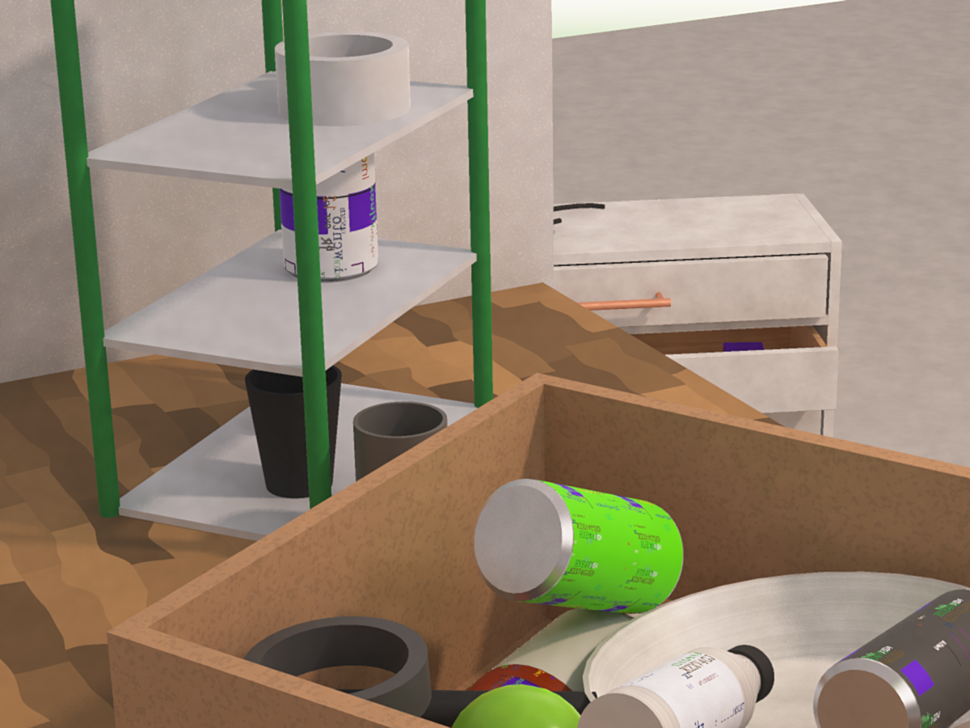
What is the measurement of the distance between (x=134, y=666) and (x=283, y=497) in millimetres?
536

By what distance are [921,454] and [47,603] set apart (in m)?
2.095

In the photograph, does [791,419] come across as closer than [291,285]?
No

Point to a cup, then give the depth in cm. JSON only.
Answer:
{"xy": [288, 428], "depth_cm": 151.5}

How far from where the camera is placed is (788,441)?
1.221 meters

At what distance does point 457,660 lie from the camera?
1281 mm

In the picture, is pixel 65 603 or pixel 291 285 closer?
pixel 65 603

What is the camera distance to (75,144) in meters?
1.429

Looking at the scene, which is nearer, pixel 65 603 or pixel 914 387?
pixel 65 603

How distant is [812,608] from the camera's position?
1.203 metres

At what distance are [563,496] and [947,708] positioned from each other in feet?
0.808

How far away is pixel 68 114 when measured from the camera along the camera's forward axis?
1.422 m

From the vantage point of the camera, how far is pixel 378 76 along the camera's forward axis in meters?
1.502

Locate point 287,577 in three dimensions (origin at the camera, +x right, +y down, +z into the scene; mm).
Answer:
(-106, 115, 1111)

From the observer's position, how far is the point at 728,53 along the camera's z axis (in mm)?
5876

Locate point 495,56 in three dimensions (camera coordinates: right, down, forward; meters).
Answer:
(0.009, -0.283, 1.907)

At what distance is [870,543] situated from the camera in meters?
1.212

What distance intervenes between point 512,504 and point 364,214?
514 mm
